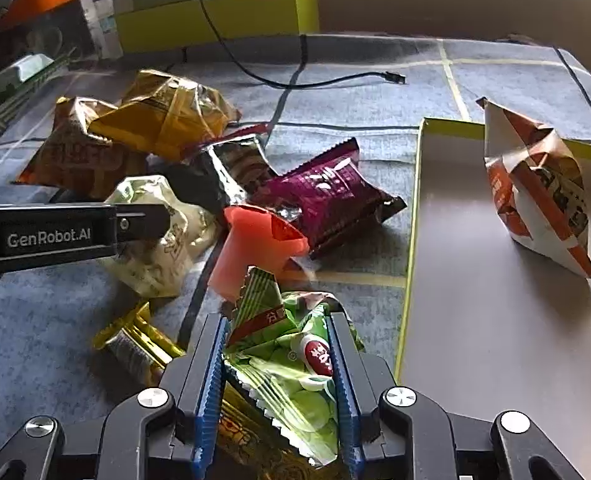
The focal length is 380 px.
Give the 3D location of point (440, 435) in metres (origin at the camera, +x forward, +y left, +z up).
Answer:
(0.065, -0.029, -0.039)

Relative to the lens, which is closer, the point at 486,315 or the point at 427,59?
the point at 486,315

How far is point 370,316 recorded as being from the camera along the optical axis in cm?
18.0

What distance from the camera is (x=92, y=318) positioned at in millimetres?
189

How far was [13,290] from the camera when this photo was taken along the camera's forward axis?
8.12 inches

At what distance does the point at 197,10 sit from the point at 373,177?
0.344 meters

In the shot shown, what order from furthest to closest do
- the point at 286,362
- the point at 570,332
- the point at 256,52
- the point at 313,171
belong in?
the point at 256,52
the point at 313,171
the point at 570,332
the point at 286,362

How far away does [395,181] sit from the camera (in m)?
0.251

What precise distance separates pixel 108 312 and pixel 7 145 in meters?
0.348

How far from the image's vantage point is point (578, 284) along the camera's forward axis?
172 mm

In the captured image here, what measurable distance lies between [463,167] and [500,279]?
0.089m

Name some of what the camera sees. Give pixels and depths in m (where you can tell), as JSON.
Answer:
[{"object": "yellow-rimmed tray", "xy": [419, 239]}, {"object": "green snack packet", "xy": [288, 362], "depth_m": 0.102}, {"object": "orange-white bag", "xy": [539, 200], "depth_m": 0.154}]

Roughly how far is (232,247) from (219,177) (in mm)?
70

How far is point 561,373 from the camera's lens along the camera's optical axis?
0.141m

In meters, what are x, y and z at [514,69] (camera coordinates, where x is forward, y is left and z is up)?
(0.352, -0.253, 0.190)

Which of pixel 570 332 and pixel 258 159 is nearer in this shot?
pixel 570 332

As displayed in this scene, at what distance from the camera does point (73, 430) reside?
0.220 ft

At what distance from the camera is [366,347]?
6.66 inches
